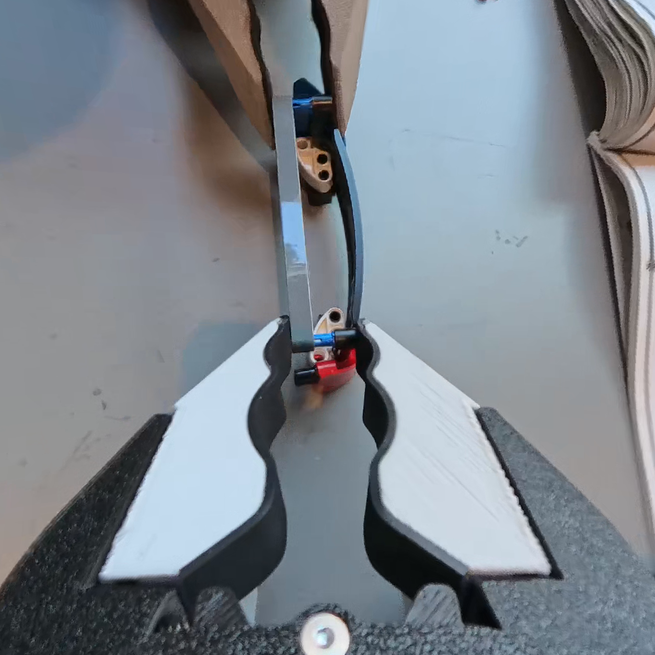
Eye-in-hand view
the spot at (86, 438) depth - 0.159 metres
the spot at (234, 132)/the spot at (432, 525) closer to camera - The spot at (432, 525)
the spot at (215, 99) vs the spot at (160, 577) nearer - The spot at (160, 577)
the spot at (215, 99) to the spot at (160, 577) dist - 0.218 metres
